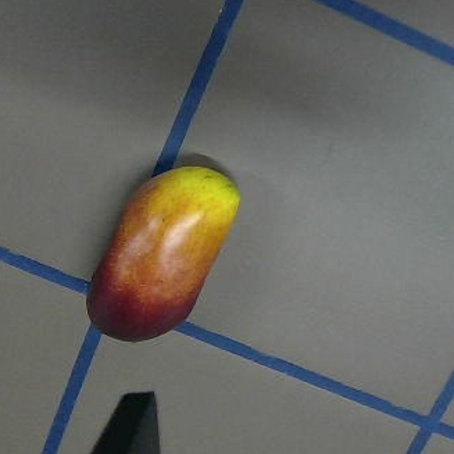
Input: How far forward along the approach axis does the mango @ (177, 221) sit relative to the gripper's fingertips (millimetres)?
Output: 198 millimetres
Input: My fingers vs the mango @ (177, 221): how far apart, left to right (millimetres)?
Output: Left 82 millimetres
